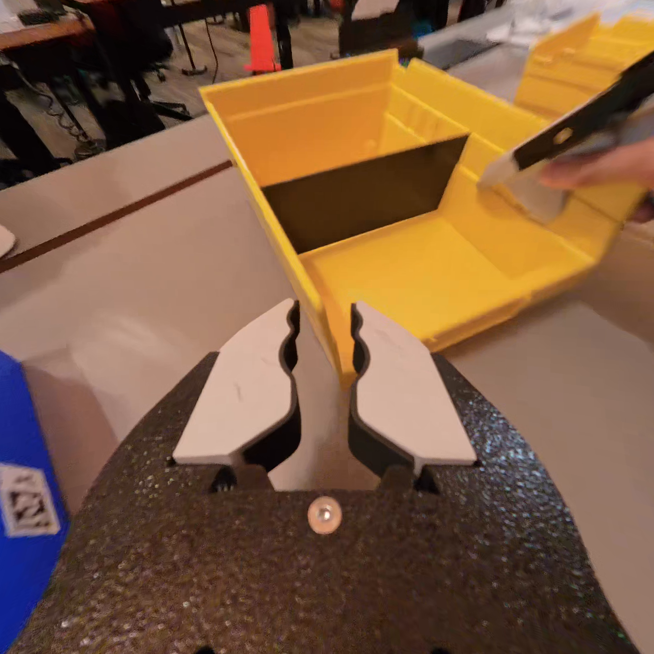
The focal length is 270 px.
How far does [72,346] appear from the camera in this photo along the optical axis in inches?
9.03

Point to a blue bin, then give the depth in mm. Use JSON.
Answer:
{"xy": [21, 460], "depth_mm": 158}

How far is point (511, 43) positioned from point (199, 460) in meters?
1.019

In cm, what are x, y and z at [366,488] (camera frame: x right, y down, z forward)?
(2.4, 9.9, 16.9)

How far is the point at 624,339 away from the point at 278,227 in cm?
27.9

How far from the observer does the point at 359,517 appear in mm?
49

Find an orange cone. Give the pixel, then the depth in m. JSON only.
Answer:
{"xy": [262, 39], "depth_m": 2.441}

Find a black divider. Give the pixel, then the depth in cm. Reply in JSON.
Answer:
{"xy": [357, 198], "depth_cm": 25.0}

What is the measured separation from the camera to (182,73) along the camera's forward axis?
2.718m

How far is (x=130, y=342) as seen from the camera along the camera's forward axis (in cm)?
23.0

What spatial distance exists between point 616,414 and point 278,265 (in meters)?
0.288

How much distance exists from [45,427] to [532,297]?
1.159 feet

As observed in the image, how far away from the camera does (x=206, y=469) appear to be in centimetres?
6.0

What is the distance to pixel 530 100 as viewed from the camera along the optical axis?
0.344 m

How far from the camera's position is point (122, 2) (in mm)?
1057

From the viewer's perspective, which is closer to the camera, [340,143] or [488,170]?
[488,170]

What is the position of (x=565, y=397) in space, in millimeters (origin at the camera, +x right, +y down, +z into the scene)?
(170, 50, 195)

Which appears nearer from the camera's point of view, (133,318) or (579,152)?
(579,152)

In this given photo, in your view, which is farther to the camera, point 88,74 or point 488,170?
point 88,74

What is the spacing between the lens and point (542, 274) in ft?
0.632

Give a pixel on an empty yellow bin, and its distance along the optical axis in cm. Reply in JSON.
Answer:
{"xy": [300, 141], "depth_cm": 31.7}
